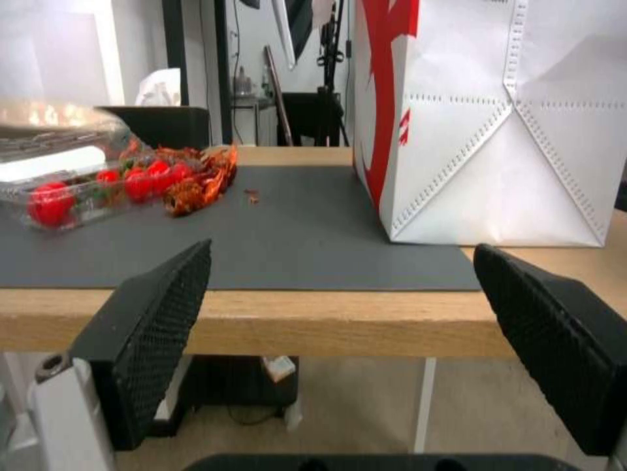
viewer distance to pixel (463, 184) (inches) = 10.4
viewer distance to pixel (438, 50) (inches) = 9.5
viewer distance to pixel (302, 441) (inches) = 44.5
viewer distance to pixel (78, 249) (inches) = 11.3
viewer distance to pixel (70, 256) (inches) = 10.8
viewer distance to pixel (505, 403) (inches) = 49.0
